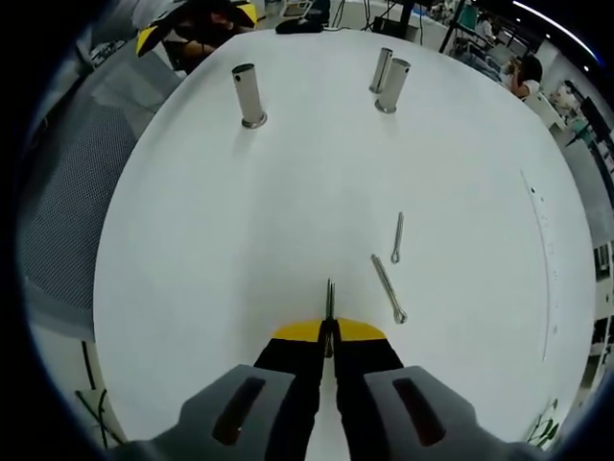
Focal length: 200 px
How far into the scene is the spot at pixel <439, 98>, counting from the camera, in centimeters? 21.5 cm.
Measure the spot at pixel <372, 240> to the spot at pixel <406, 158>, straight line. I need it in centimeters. 8.9 cm.
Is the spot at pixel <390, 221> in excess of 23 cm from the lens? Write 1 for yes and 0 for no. 0
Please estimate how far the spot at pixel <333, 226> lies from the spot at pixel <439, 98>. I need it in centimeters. 27.1 cm.
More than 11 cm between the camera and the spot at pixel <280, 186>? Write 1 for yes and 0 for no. 1
